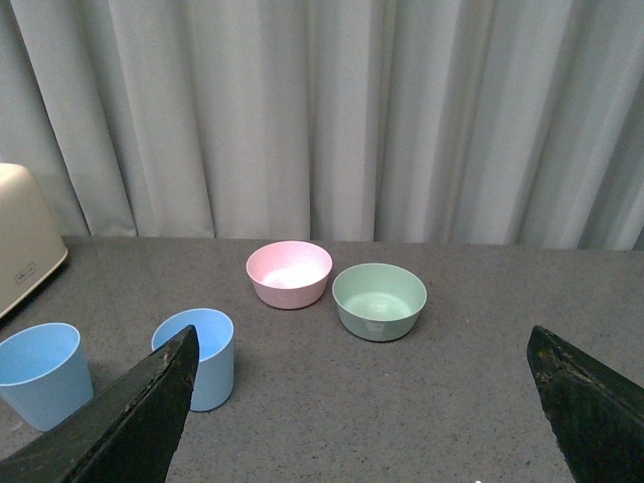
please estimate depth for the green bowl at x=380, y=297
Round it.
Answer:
The green bowl at x=380, y=297 sits about 56 centimetres away.
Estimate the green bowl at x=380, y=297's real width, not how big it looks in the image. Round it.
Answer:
About 11 centimetres, judging by the image.
